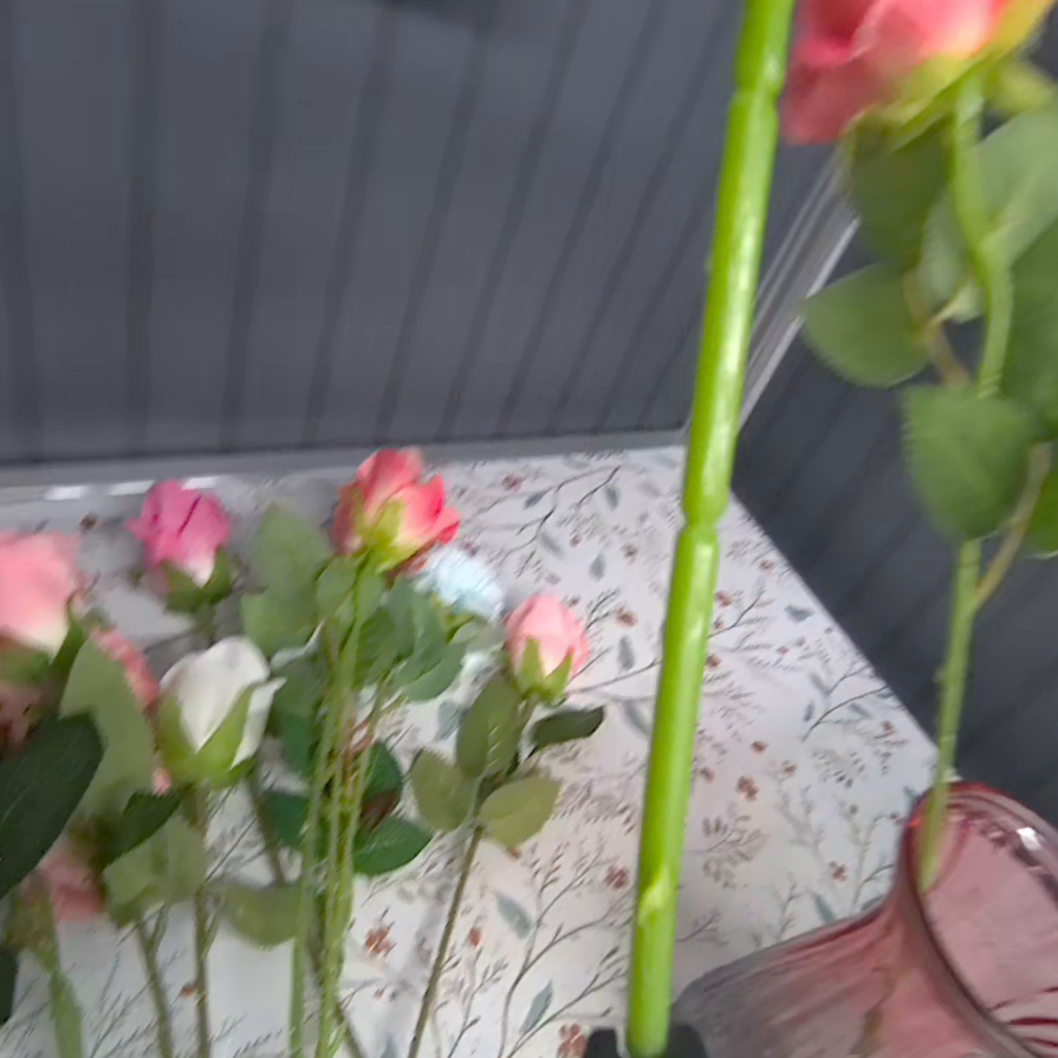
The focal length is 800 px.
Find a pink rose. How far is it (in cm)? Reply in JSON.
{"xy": [396, 517], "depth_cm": 45.8}
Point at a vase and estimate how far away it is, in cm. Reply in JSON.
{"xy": [1034, 1005], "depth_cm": 28.8}
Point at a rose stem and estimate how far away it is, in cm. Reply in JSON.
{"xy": [144, 930], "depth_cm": 34.1}
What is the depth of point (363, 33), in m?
0.424
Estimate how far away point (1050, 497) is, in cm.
21.9
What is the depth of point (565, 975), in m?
0.416
